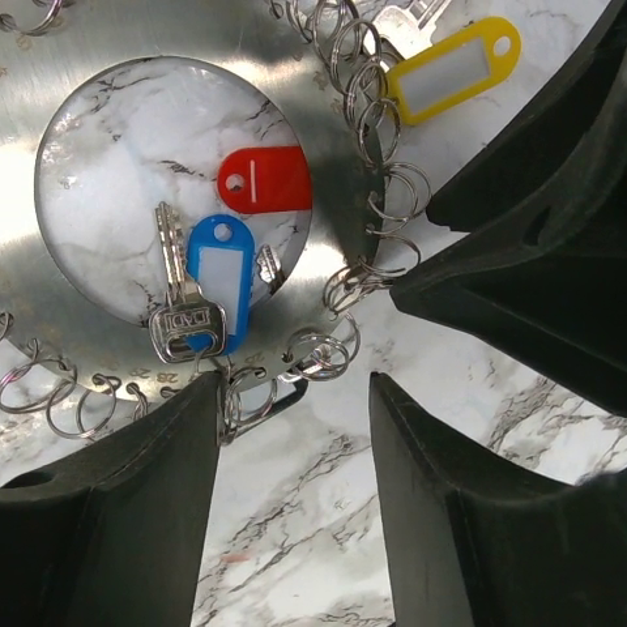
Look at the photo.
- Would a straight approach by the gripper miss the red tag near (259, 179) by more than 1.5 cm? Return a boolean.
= True
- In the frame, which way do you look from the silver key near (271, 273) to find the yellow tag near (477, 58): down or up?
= up
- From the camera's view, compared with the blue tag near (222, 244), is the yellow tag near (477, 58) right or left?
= right
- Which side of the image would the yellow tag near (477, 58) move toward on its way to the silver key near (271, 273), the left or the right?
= left
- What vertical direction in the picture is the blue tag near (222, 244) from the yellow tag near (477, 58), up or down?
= down
